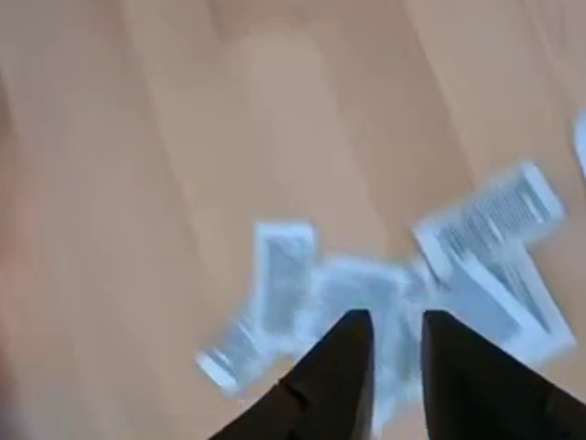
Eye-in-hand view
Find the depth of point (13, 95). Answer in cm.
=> Around 35.5 cm
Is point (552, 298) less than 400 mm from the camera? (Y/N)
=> Y
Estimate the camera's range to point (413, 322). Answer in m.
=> Around 0.262 m
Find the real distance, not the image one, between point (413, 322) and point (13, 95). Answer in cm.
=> Around 26.4 cm
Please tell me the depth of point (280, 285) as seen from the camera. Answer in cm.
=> Around 28.7 cm
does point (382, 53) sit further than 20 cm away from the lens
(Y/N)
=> Y
